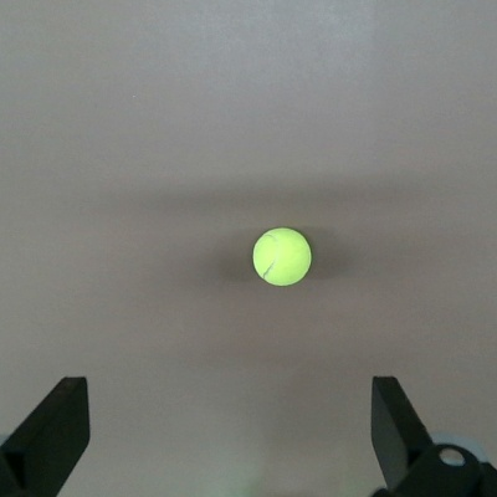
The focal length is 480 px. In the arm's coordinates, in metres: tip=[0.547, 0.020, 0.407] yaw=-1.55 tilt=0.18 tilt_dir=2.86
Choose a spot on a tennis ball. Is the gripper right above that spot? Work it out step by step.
Tennis ball: at (281, 251)
Going straight down, the gripper lands at: (272, 165)
Error right in the image ≈ 0.011 m
Error up in the image ≈ -0.079 m
Image right, in the arm's axes = (cos(yaw), sin(yaw)) = (cos(-1.55), sin(-1.55)) = (0.021, -1.000)
Image up, in the arm's axes = (-sin(yaw), cos(yaw)) = (1.000, 0.021)
Move = error right * image right + error up * image up = 0.011 * (0.021, -1.000) + (-0.079) * (1.000, 0.021) = (-0.079, -0.013) m
Target = tip + move = (0.547, 0.020) + (-0.079, -0.013) = (0.468, 0.007) m
Distance to move = sqrt((-0.079)^2 + (-0.013)^2) = 0.080 m
Lined up (within 0.02 m)? 0.080 >= 0.02, so no
